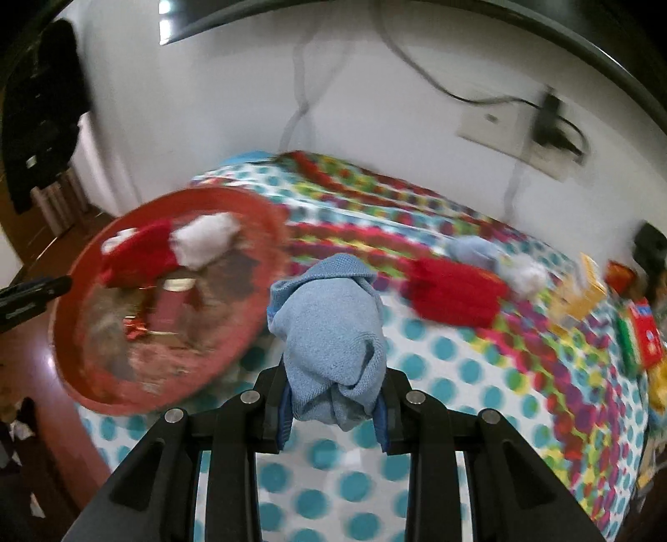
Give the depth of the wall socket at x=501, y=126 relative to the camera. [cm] 24.5 cm
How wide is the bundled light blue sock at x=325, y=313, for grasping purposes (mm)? 38 mm
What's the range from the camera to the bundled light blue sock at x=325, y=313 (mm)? 93 mm
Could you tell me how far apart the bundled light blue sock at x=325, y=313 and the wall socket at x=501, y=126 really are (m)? 0.356 m
